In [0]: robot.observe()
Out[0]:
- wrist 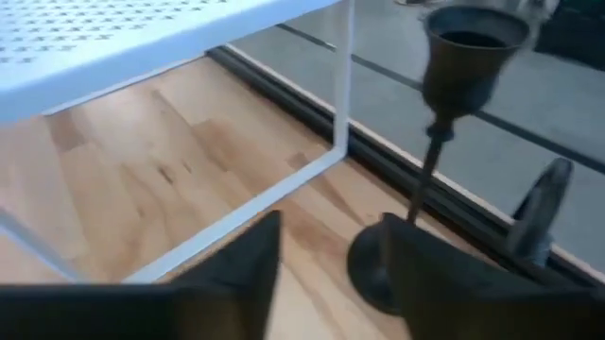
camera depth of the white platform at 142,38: 5.5 inches
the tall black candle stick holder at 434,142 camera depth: 5.2 inches
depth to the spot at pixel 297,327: 7.5 inches
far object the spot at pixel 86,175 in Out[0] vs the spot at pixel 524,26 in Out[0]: The spot at pixel 86,175 in Out[0]
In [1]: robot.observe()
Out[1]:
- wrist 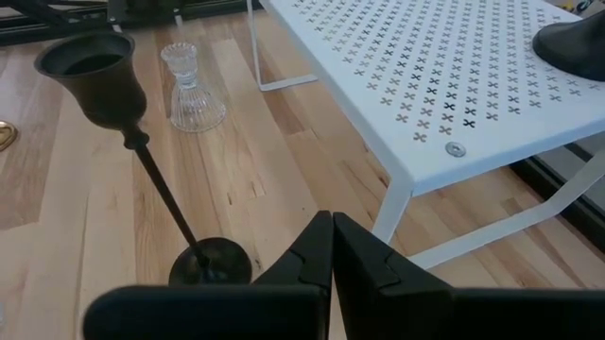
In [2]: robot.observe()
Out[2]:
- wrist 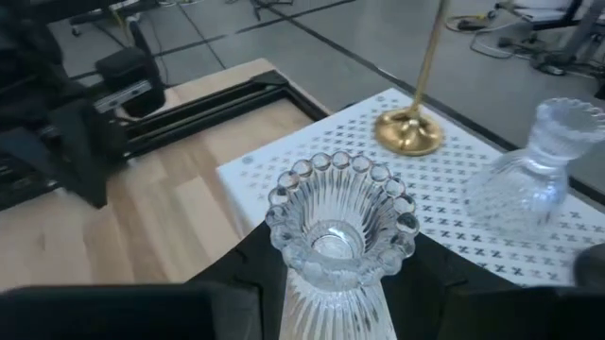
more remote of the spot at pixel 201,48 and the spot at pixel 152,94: The spot at pixel 201,48
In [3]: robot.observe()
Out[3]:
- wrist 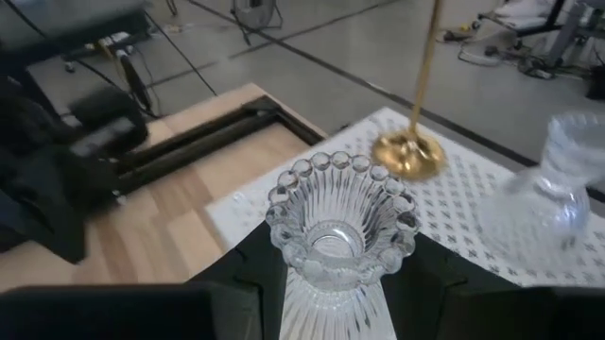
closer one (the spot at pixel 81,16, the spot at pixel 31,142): The spot at pixel 31,142
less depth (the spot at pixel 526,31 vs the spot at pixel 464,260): The spot at pixel 464,260
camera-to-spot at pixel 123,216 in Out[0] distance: 10.3 inches
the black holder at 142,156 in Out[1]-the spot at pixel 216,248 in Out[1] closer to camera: The black holder at 142,156 in Out[1]
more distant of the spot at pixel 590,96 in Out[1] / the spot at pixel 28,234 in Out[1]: The spot at pixel 28,234 in Out[1]
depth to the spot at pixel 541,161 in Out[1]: 12.9 inches
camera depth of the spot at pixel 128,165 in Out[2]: 19.7 inches
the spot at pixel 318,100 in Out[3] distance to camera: 83.5 inches
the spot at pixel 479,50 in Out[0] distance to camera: 3.5 inches
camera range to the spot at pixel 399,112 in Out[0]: 65.5 inches
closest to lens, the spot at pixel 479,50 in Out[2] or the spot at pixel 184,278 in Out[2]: The spot at pixel 184,278 in Out[2]
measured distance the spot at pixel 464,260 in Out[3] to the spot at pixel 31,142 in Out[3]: 11.2 inches
